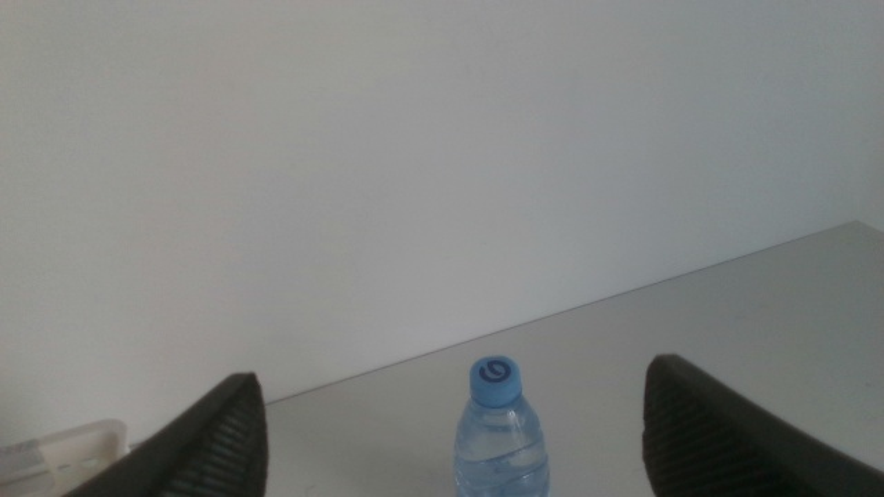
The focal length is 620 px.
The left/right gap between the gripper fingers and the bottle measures 3cm to the right.
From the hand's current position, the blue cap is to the right.
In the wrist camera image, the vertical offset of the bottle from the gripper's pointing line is 20cm down.
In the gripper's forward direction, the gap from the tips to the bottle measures 22cm.
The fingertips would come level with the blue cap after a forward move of 23cm.
